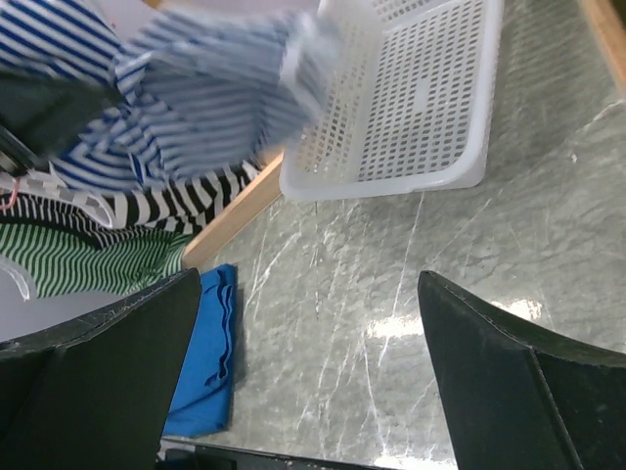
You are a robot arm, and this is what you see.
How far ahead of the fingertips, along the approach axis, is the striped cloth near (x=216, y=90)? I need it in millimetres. 206 mm
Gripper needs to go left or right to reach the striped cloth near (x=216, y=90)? Left
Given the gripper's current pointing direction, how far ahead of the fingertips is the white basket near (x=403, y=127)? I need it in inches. 14.1 in
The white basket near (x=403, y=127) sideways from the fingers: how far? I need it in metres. Right by 0.113 m
